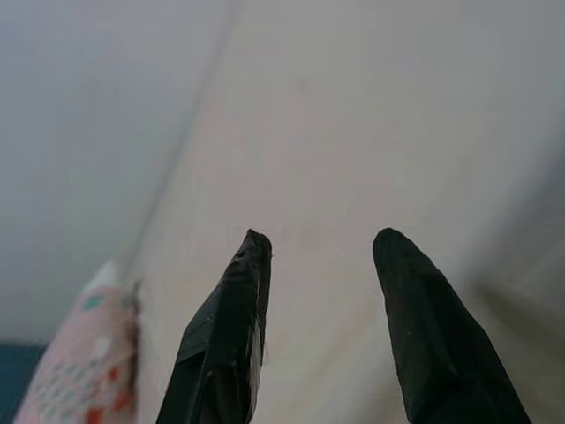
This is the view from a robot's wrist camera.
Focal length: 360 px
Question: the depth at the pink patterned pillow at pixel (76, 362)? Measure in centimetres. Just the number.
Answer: 58.0

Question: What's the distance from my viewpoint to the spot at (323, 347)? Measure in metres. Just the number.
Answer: 0.223

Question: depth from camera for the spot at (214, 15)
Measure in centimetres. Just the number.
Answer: 85.0

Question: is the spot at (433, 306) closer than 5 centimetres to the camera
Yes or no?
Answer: no

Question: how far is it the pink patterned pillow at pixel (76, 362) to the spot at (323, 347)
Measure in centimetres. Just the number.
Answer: 53.0

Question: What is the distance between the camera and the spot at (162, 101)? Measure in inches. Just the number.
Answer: 35.4

